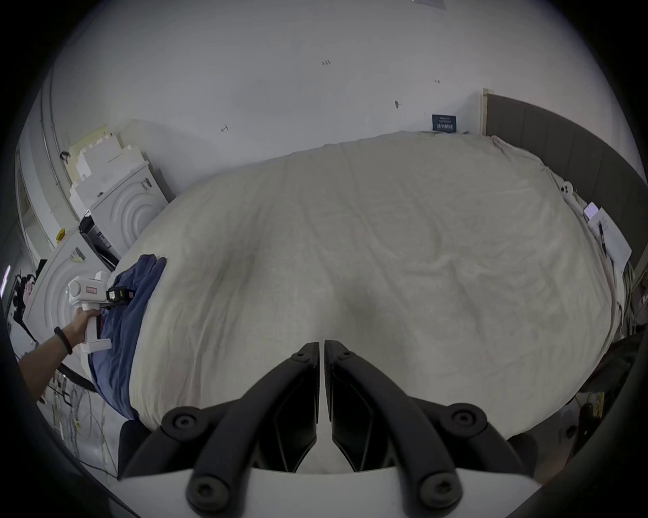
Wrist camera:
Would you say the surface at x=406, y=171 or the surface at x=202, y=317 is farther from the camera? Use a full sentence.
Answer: Of the surface at x=406, y=171 and the surface at x=202, y=317, the more distant from the viewpoint is the surface at x=406, y=171.
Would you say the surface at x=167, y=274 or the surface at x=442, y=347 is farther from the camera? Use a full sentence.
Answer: Of the surface at x=167, y=274 and the surface at x=442, y=347, the more distant from the viewpoint is the surface at x=167, y=274.
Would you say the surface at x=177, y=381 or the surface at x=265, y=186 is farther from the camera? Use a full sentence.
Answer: Of the surface at x=177, y=381 and the surface at x=265, y=186, the more distant from the viewpoint is the surface at x=265, y=186.
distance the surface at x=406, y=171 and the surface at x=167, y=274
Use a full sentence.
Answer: The real-world distance between the surface at x=406, y=171 and the surface at x=167, y=274 is approximately 712mm.
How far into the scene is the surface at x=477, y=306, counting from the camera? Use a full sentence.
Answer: The surface at x=477, y=306 lies at roughly 203mm from the camera.
